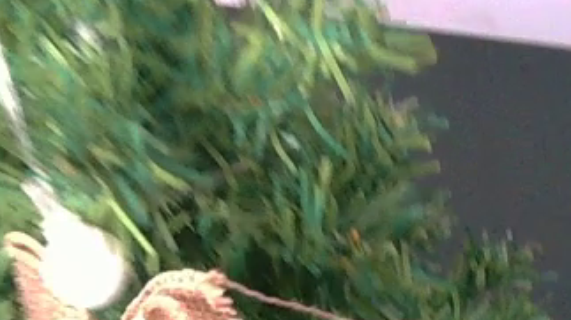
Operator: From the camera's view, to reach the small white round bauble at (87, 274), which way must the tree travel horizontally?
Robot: left
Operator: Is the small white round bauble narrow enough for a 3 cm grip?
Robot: Yep.
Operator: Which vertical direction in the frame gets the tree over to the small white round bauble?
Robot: down
